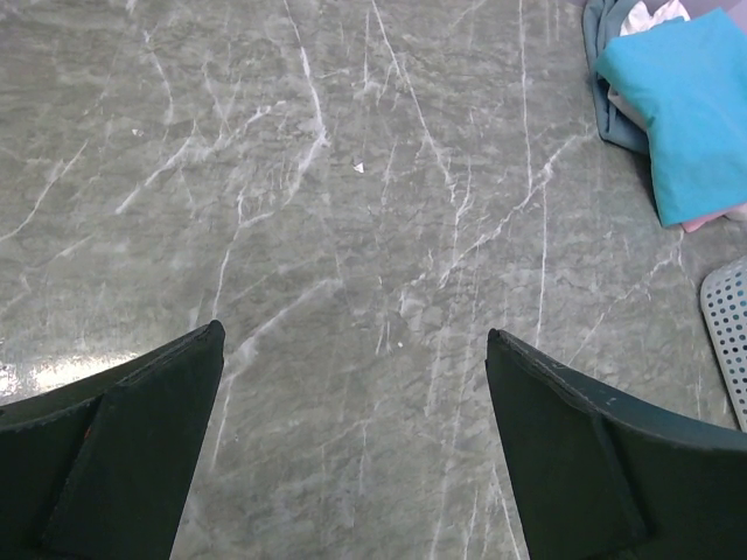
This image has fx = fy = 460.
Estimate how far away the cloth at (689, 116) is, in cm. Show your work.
True size ≈ 23.8 cm
Edges: (662, 26), (719, 210)
Apparent size = sqrt((719 - 662)^2 + (210 - 26)^2) = 193 px
Depth = focal length * true size / apparent size = 460 * 23.8 / 193 = 56.7 cm
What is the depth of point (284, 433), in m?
0.316
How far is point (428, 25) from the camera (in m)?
0.497
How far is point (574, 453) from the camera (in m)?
0.085
